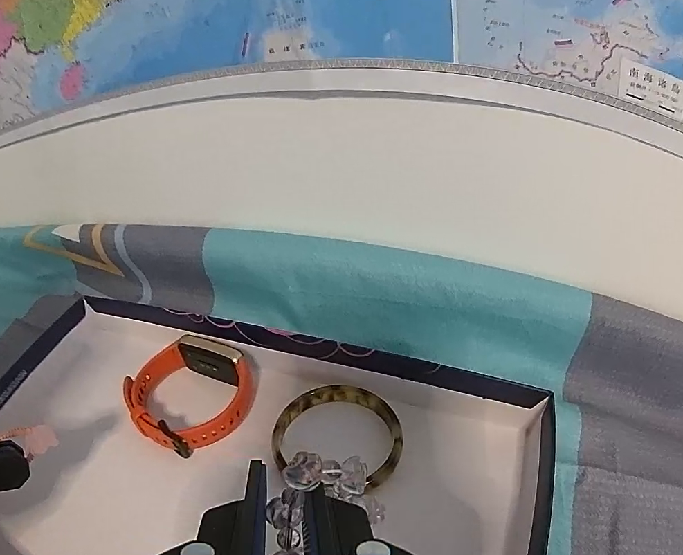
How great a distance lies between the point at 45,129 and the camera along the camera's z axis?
0.976ft

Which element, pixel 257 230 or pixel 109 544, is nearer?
pixel 109 544

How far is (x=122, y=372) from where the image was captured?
0.231 metres

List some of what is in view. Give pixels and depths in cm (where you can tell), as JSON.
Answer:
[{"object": "orange smartwatch", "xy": [194, 399], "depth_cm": 21.3}, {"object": "shallow dark-rimmed white tray", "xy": [540, 444], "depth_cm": 16.5}, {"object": "clear crystal bead bracelet", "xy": [319, 475]}, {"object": "pink stone pendant", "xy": [42, 437], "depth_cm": 14.2}, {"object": "mottled brown bangle", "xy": [336, 427]}]

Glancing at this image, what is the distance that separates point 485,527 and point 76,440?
21.7cm

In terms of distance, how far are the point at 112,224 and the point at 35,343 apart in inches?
5.28

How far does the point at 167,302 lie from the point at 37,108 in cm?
22.1

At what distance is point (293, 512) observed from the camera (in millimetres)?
113

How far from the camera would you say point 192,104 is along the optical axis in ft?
0.831

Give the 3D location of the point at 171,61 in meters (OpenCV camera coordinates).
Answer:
(-0.102, -0.148, 0.238)

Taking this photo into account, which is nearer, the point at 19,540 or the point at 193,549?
the point at 193,549

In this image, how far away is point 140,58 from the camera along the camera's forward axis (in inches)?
9.50

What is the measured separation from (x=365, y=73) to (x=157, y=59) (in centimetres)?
13.8

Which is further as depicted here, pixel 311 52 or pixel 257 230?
pixel 257 230

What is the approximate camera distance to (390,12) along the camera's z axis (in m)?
0.190

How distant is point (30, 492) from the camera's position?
0.160 m

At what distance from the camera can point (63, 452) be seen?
183mm

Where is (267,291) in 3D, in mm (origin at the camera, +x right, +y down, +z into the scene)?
(-49, 9, 281)
